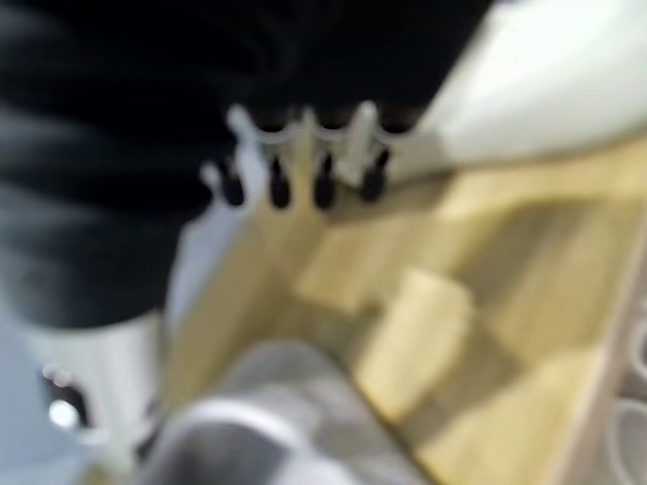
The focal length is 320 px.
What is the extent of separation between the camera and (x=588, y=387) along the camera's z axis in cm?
14.1

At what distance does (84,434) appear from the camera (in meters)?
0.117

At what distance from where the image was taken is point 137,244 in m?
0.065

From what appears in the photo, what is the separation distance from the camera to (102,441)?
11.9 cm

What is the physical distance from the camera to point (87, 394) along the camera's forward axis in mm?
107

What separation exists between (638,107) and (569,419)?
0.157 meters

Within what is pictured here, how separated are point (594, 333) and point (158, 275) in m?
0.186

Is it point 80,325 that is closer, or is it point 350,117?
point 80,325

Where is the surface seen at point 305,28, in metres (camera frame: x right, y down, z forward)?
(0.000, -0.041, 0.057)

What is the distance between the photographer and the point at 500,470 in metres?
0.143

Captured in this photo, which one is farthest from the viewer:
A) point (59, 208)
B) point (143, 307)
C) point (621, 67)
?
point (621, 67)

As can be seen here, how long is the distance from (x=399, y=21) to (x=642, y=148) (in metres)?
0.193

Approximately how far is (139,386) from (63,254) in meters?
0.063

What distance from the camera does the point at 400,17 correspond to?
2.38 inches

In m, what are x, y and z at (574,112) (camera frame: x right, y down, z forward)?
(0.140, -0.076, 0.167)

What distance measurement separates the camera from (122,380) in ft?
0.346

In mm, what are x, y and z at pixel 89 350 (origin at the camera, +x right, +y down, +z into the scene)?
(-65, 27, 95)

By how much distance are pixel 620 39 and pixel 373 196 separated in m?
0.133

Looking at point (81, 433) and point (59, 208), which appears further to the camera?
point (81, 433)

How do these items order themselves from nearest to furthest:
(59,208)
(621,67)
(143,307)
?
1. (59,208)
2. (143,307)
3. (621,67)

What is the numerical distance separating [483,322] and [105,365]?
0.177 metres

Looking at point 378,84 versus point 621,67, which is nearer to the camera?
point 378,84

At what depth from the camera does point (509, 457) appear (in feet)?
0.473
